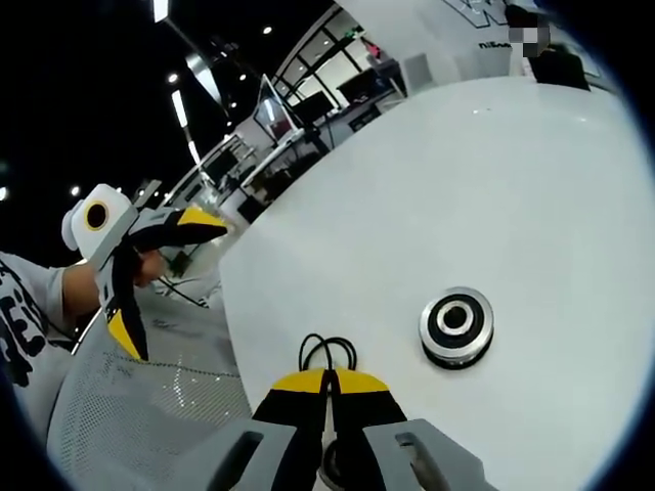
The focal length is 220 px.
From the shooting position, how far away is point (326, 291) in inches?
7.96

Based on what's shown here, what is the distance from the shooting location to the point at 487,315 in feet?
0.282

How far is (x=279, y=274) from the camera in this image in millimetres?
277

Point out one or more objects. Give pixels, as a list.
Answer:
- rings (328, 353)

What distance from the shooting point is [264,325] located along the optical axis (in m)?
0.222

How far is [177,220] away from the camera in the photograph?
14.3cm

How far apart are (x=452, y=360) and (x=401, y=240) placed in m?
0.120

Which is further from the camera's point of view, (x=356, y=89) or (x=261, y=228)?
(x=356, y=89)

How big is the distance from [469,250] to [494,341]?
73mm

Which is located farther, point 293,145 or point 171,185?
point 171,185

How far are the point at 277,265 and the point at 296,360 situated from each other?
159 millimetres

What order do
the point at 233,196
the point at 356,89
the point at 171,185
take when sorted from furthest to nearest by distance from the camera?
the point at 171,185
the point at 233,196
the point at 356,89

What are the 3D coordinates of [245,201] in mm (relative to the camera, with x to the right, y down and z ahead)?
(-1238, -872, 2919)

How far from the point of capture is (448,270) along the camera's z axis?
0.455 feet

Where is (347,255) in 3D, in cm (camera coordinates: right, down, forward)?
(1.8, -0.5, 22.0)

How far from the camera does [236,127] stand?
358.8 cm

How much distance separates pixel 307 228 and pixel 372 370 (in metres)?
0.236

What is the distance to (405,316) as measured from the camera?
0.450ft
